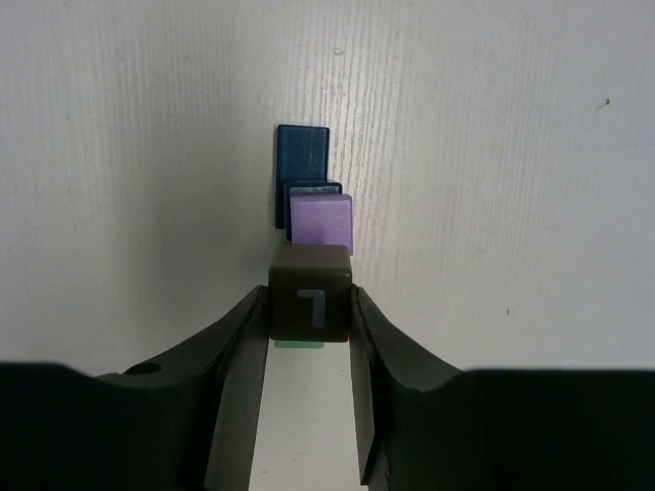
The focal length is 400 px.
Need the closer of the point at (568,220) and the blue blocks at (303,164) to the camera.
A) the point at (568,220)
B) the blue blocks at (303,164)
B) the blue blocks at (303,164)
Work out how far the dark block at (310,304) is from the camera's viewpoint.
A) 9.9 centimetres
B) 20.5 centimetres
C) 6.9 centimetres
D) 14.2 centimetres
D) 14.2 centimetres
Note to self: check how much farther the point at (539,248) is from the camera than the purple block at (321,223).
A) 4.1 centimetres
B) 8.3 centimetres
B) 8.3 centimetres
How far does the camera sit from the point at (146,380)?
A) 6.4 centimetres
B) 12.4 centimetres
A) 6.4 centimetres
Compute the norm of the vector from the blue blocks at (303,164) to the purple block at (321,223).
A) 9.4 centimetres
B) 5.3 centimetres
B) 5.3 centimetres
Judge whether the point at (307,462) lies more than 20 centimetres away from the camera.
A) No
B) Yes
B) Yes
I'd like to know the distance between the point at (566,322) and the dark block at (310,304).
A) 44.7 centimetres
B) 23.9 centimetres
B) 23.9 centimetres
